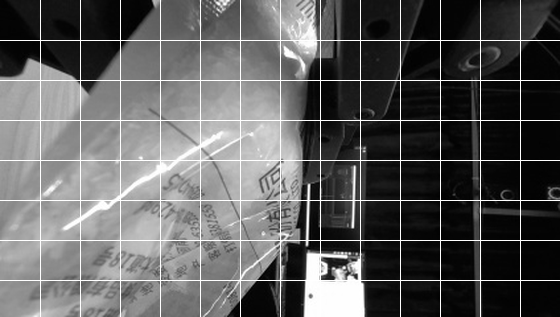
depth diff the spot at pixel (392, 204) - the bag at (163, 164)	2.0 meters
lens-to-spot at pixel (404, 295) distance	2.0 meters
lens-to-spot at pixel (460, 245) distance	2.0 meters
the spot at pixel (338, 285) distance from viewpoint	1.6 meters
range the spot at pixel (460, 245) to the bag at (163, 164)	2.4 meters
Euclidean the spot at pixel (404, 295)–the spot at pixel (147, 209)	2.3 meters
